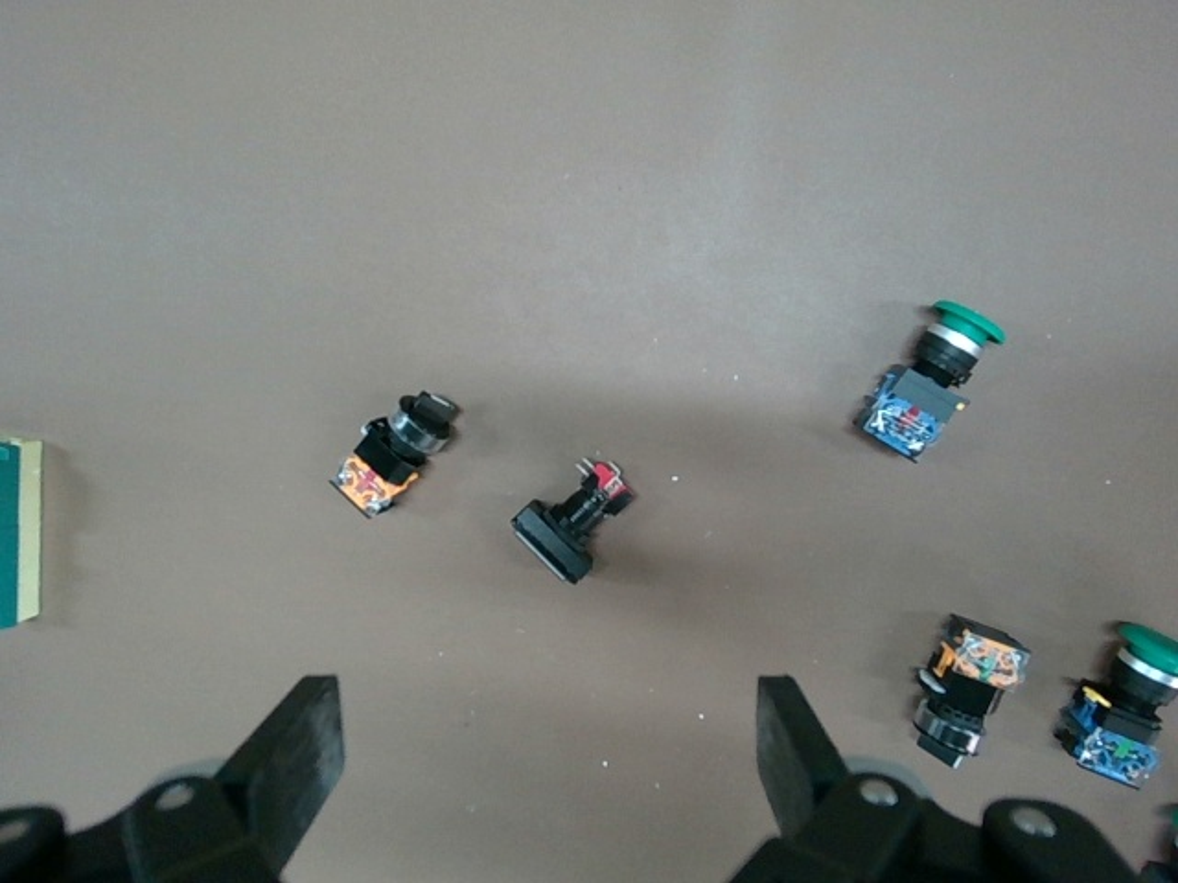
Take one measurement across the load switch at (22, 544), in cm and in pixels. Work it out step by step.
Actual span ~ 12.2 cm
Edge pixels: (22, 438), (22, 622)
Span in pixels = 622 - 438 = 184 px
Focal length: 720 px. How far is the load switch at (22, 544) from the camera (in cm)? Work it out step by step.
Distance = focal length * actual span / span in pixels = 720 * 12.2 / 184 = 47.7 cm
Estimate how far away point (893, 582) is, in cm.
39.9
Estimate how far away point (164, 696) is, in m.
0.472
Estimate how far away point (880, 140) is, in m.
0.369
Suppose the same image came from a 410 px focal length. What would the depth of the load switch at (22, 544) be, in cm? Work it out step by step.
Distance = focal length * actual span / span in pixels = 410 * 12.2 / 184 = 27.2 cm
